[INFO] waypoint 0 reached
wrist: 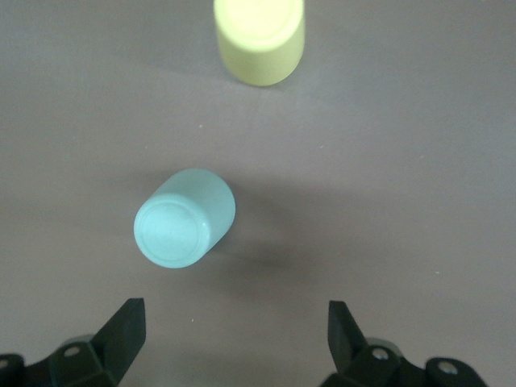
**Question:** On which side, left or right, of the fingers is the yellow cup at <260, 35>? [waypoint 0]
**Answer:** right

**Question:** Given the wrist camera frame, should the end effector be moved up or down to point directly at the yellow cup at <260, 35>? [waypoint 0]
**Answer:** up

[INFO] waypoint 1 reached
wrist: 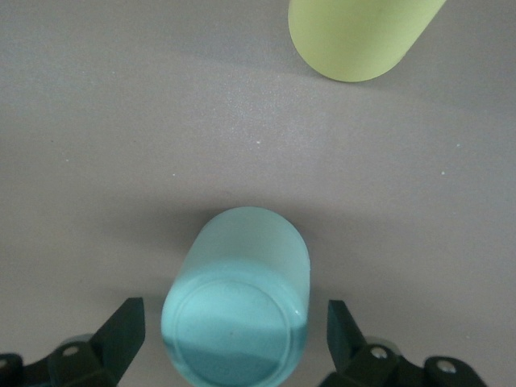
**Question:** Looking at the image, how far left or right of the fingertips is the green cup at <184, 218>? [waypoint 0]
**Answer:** left: 0.041 m

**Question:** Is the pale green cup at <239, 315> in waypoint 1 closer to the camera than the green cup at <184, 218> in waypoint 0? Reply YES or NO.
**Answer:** YES

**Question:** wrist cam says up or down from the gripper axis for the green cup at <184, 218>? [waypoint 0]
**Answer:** up

